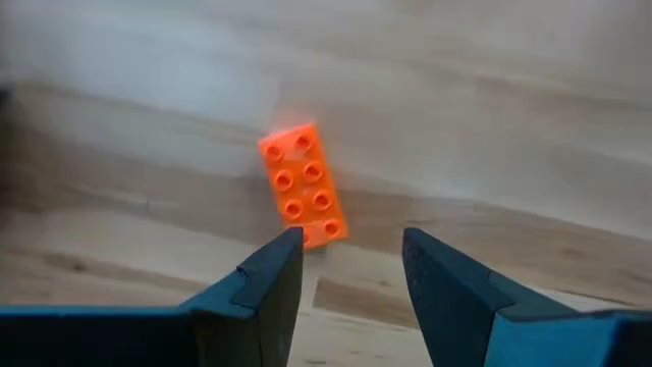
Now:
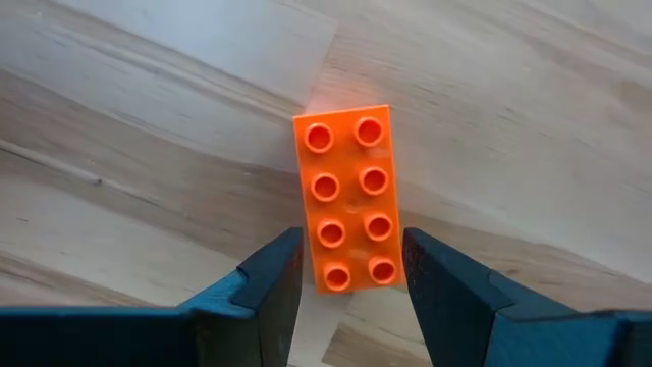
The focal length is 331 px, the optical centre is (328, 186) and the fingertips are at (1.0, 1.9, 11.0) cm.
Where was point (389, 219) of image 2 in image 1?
[328, 194]
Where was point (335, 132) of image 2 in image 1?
[283, 145]
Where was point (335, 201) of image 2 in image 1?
[291, 189]
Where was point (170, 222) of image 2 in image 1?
[186, 221]
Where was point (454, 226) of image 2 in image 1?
[391, 196]
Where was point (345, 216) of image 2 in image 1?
[299, 197]
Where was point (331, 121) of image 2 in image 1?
[280, 140]
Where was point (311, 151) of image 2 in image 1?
[271, 160]
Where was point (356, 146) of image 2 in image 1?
[297, 152]
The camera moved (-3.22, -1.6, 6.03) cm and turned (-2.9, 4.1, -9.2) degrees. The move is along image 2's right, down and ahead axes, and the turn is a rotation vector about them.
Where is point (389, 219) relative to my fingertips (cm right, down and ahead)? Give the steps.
Same point in image 1: (328, 194)
Lens distortion: small
Corrected for the turn = (328, 194) rotated by (2.9, -4.1, 9.2) degrees = (304, 175)
Parallax in x = 304 − 389 = -85 px
Pixels from centre = 304 − 328 = -24 px
Depth = (focal length × move right − pixels from centre × move ahead) ÷ parallax = (331 × (-3.22) − (-24) × 6.03) ÷ (-85) = (-1065.82 − (-144.72)) ÷ (-85) = -921.1 ÷ (-85) = 10.8 cm
Right of the camera = (x − centre x) × depth ÷ focal length = (389 − 328) × 10.8 ÷ 331 = 2.0 cm
Down from the camera = (y − centre y) × depth ÷ focal length = (219 − 186) × 10.8 ÷ 331 = 1.1 cm
Offset = (right, down, depth) − fingertips = (2.0, 1.1, 10.8) − (1.0, 1.9, 11.0) = (1.0, -0.8, -0.2) cm
Is that point where the fingertips would close? yes
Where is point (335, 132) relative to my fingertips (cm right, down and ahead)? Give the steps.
Same point in image 1: (283, 145)
Lens distortion: small
Corrected for the turn = (283, 145) rotated by (2.9, -4.1, 9.2) degrees = (267, 119)
Parallax in x = 267 − 335 = -68 px
Pixels from centre = 267 − 328 = -61 px
Depth = (focal length × move right − pixels from centre × move ahead) ÷ parallax = (331 × (-3.22) − (-61) × 6.03) ÷ (-68) = (-1065.82 − (-367.83)) ÷ (-68) = -697.99 ÷ (-68) = 10.3 cm
Right of the camera = (x − centre x) × depth ÷ focal length = (335 − 328) × 10.3 ÷ 331 = 0.2 cm
Down from the camera = (y − centre y) × depth ÷ focal length = (132 − 186) × 10.3 ÷ 331 = -1.7 cm
Offset = (right, down, depth) − fingertips = (0.2, -1.7, 10.3) − (1.0, 1.9, 11.0) = (-0.8, -3.6, -0.7) cm
Is that point where the fingertips would close? no
